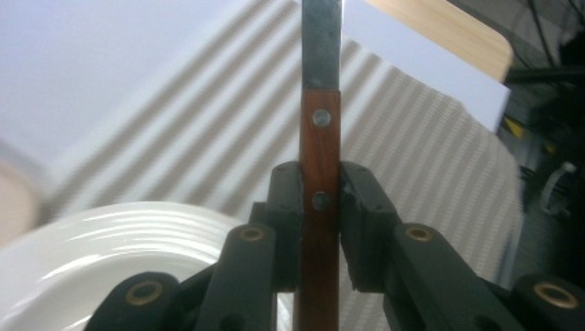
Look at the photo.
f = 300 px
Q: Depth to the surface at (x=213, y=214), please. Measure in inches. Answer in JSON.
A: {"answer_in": 7}
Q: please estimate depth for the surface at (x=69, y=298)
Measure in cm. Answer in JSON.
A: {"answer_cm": 16}
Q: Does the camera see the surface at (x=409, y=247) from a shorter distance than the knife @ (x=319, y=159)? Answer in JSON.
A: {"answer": true}
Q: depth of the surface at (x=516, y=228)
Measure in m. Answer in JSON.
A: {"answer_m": 0.24}
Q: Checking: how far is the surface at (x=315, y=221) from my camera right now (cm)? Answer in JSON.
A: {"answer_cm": 9}
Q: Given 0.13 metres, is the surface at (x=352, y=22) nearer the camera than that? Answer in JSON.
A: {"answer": false}
